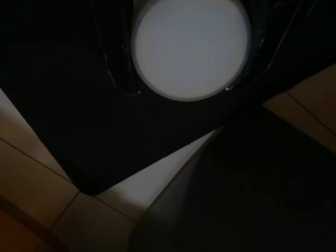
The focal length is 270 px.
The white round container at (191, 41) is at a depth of 8 centimeters.
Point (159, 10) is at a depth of 8 centimeters.
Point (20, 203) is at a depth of 79 centimeters.
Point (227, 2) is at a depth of 7 centimeters.
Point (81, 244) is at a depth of 86 centimeters.
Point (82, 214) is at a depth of 82 centimeters.
